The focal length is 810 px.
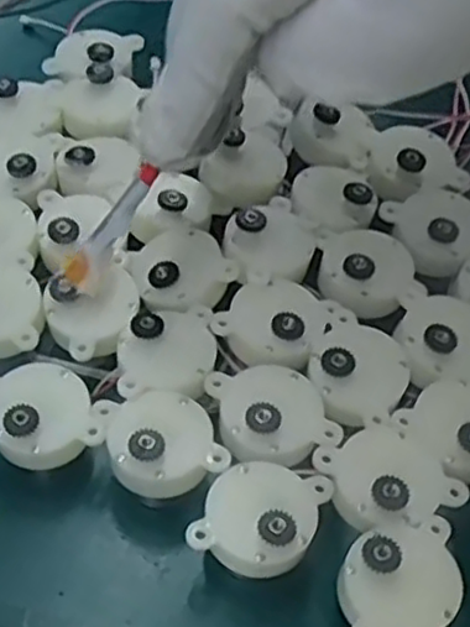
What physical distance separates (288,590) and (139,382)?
7.9 centimetres

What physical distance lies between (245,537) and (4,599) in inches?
2.99

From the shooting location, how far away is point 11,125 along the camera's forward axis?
0.325m

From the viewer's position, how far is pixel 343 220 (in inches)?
11.98

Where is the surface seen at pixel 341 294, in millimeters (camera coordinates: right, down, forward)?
(37, -5, 287)

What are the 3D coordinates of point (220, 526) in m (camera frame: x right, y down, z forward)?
(-0.004, 0.061, 0.225)

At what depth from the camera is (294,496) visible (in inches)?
9.15

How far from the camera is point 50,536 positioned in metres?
0.244

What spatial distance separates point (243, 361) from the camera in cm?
26.8

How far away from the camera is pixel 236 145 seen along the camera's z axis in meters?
0.313

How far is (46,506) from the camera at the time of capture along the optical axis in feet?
0.820

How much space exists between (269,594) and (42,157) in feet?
0.603

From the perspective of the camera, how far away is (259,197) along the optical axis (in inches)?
12.31

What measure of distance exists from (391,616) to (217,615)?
2.07 inches

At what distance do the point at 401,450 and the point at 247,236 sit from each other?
0.093m

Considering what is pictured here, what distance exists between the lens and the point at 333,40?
21.7 centimetres

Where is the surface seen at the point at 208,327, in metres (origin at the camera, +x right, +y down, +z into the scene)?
(-0.009, 0.005, 0.271)

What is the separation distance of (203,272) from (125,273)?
2.7cm
